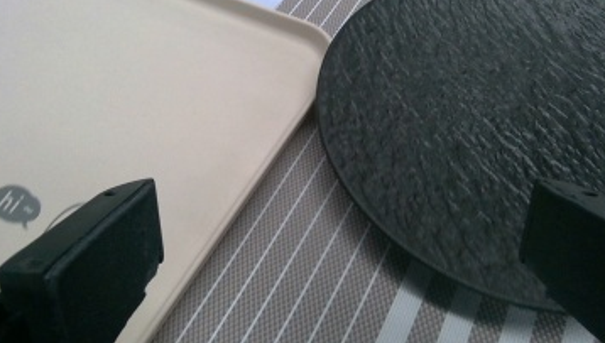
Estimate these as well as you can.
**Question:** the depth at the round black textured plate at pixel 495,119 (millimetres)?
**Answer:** approximately 193 mm

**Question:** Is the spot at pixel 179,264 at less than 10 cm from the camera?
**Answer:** no

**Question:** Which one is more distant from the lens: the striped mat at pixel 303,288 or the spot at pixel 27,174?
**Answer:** the spot at pixel 27,174

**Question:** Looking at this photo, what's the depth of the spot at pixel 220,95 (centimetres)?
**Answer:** approximately 22 cm

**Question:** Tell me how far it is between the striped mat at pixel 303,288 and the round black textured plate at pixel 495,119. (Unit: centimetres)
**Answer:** approximately 13 cm

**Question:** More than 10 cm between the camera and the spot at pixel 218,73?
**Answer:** yes

